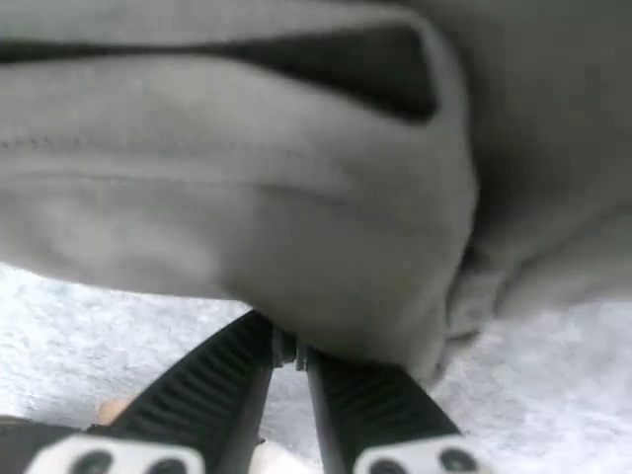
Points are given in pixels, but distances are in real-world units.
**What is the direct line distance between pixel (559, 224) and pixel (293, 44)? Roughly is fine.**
~6 centimetres.

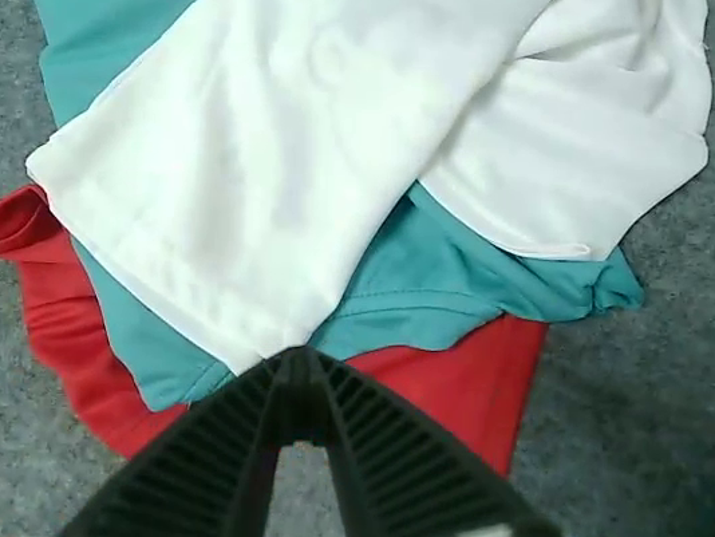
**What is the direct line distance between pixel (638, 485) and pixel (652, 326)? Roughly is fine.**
~7 centimetres.

